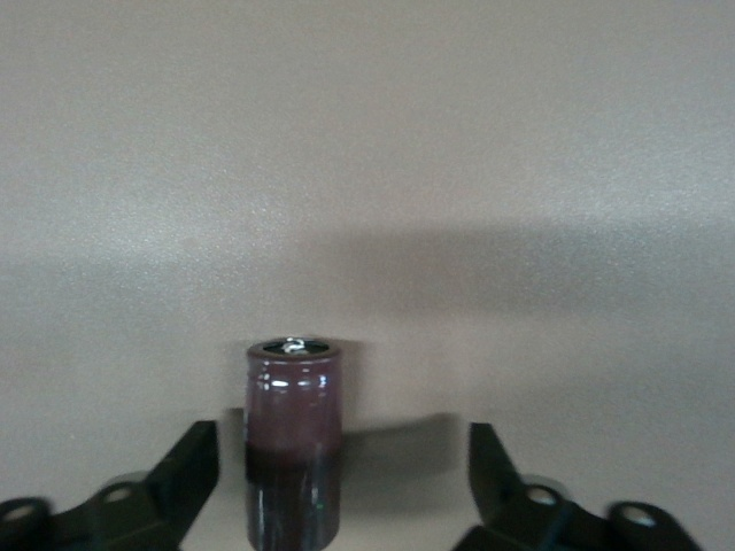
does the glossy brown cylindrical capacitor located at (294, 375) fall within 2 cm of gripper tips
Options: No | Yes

No

